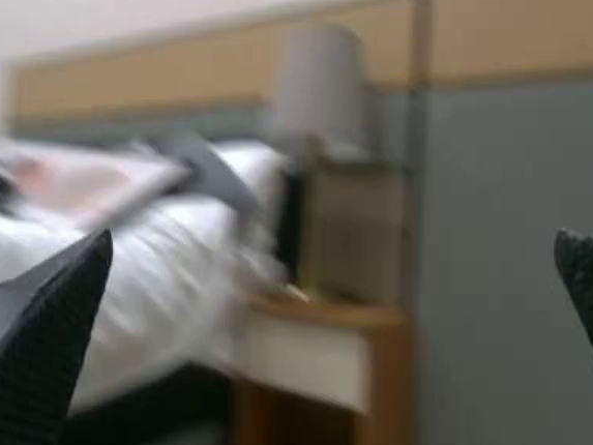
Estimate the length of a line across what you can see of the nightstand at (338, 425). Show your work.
Physical span ≈ 47.1 cm
Endpoints: (237, 419), (410, 430)
Span in pixels = √((410 − 237)² + (430 − 419)²) = 173 px
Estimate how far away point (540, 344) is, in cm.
120.8
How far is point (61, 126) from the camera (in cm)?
236.0
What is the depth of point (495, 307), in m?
1.272
